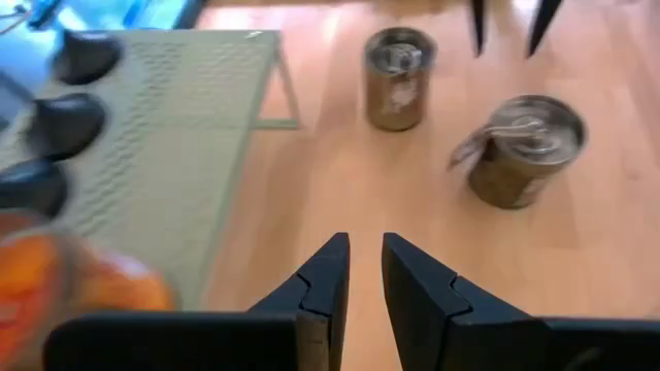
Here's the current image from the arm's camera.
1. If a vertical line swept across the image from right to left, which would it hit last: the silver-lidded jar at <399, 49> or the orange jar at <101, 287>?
the orange jar
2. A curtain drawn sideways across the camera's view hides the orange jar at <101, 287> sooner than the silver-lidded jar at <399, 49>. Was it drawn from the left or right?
left
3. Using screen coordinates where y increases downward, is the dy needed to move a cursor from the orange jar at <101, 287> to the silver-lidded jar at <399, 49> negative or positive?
negative
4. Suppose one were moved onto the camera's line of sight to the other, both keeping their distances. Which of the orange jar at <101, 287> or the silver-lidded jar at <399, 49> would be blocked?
the silver-lidded jar
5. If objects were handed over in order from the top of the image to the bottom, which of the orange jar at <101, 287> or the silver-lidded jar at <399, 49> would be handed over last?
the orange jar
